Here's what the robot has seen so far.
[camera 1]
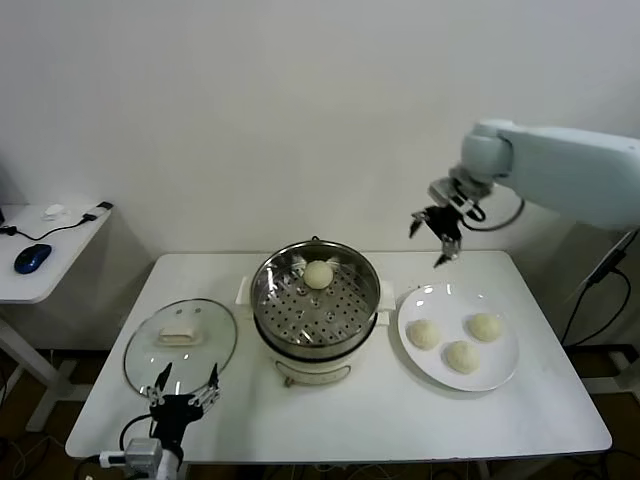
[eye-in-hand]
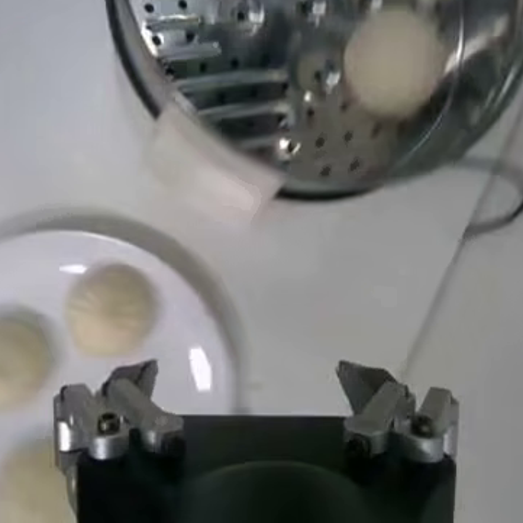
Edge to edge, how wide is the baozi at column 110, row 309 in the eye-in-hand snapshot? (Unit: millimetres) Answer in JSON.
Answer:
{"result_mm": 78}
